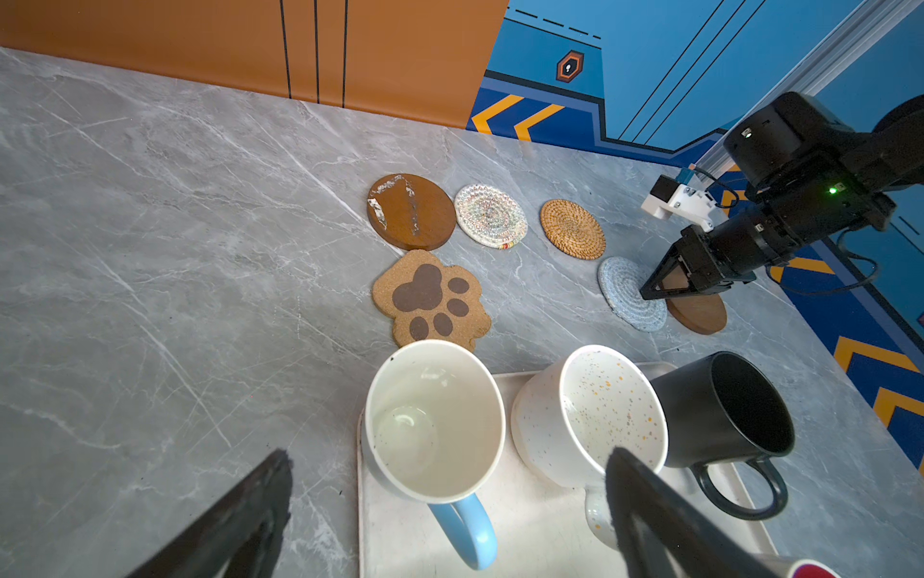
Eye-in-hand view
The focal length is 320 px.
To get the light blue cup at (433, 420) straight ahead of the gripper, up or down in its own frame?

down

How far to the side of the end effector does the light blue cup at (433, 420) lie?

1.2 cm left

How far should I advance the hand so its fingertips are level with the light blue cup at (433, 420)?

~13.7 cm

